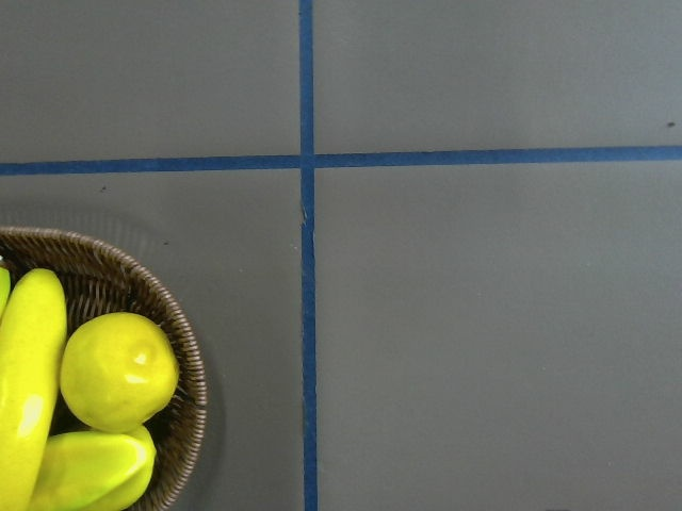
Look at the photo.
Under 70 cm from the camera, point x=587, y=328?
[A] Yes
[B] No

A

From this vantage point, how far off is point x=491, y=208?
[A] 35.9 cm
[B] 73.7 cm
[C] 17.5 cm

A

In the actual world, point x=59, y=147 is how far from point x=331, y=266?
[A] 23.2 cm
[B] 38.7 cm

A

